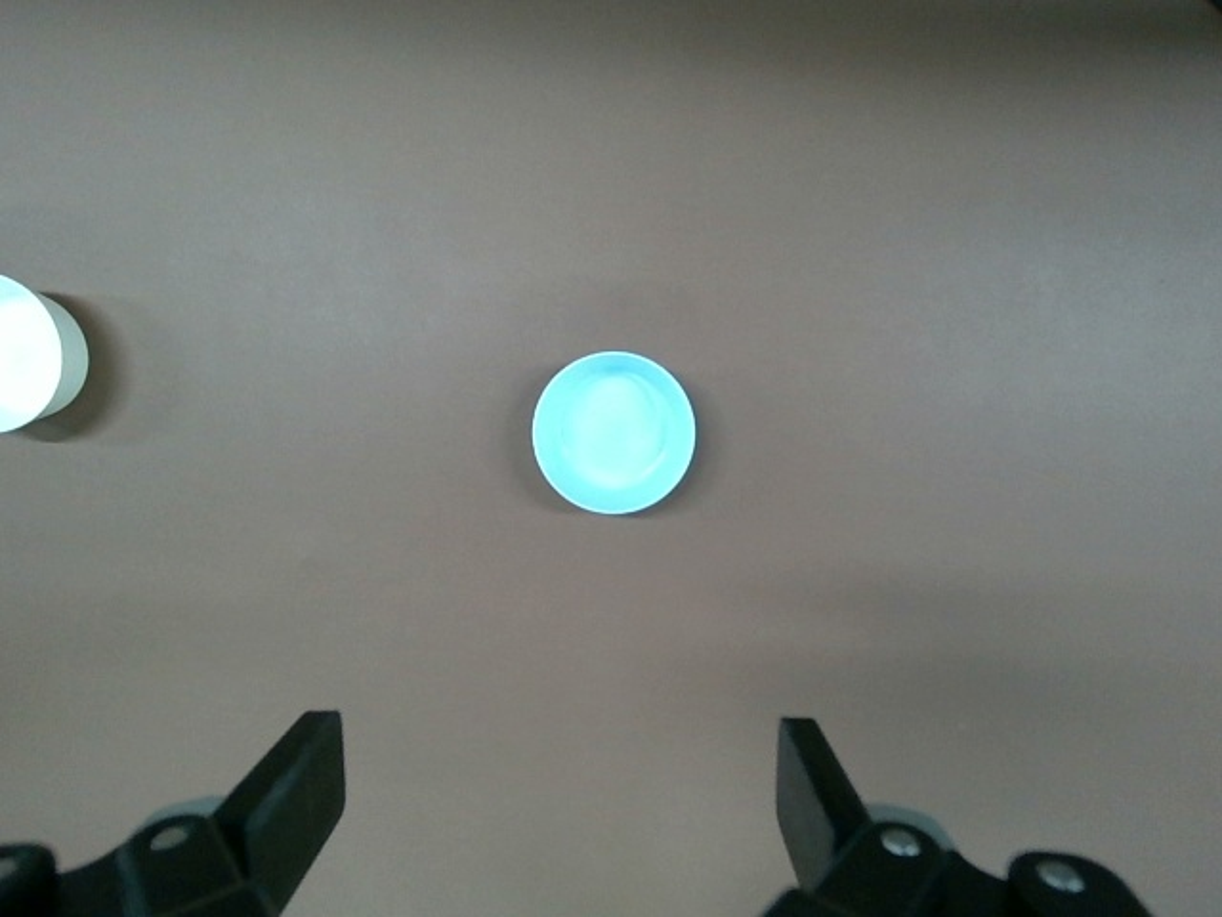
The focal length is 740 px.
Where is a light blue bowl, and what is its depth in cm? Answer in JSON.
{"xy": [613, 430], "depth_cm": 58.6}
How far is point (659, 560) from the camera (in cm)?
59.7
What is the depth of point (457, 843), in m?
0.619
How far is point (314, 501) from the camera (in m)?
0.597
